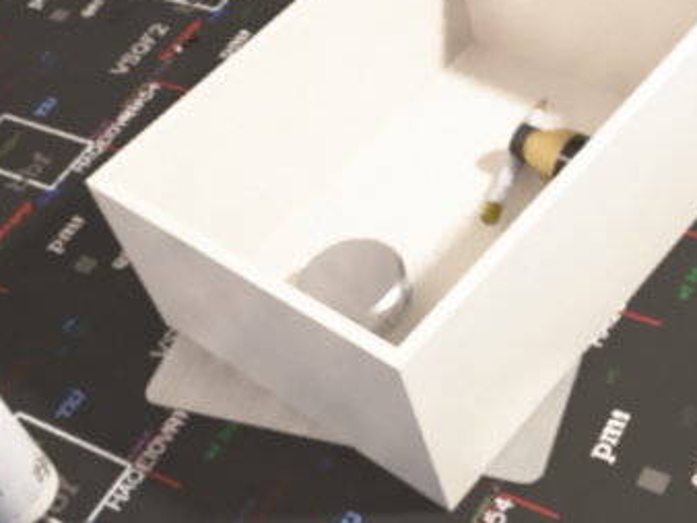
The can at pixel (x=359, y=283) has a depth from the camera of 97.8cm.
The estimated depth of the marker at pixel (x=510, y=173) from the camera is 104.3cm.
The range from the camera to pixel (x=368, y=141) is 112.6cm.
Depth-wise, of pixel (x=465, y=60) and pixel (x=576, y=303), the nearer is pixel (x=576, y=303).
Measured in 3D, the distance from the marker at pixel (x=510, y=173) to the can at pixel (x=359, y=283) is 16.5cm.
